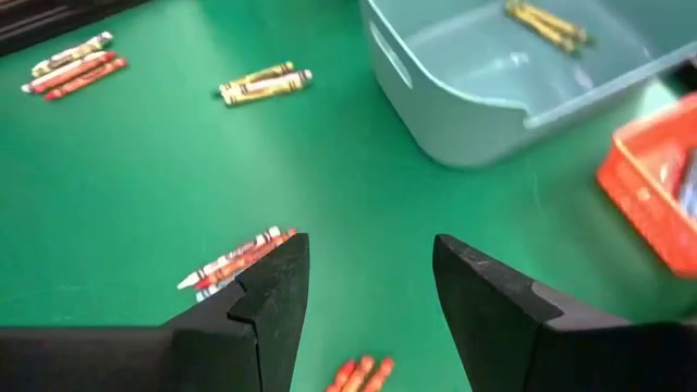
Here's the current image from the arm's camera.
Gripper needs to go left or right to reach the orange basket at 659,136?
right

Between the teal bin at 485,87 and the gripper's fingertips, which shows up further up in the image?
the teal bin at 485,87

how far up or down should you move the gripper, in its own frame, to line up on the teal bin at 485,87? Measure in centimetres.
up by 3.1 centimetres

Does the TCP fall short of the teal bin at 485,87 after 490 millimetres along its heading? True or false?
false

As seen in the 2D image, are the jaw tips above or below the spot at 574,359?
above

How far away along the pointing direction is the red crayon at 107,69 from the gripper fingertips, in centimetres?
~32.0 centimetres

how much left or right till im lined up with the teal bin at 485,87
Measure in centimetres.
right by 12.0 centimetres

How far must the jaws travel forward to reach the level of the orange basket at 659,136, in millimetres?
~175 millimetres

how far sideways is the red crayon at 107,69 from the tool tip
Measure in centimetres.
left by 27.9 centimetres

